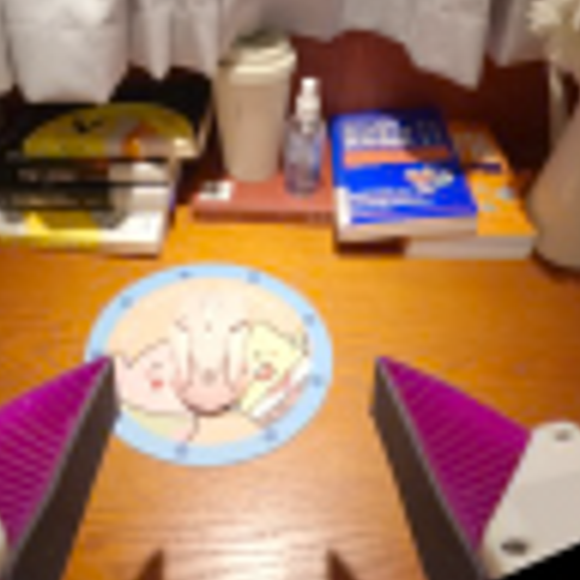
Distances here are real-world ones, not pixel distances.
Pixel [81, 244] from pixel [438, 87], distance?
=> ~0.475 m
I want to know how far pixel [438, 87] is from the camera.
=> Depth: 0.626 m.
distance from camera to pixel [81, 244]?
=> About 0.532 m from the camera.
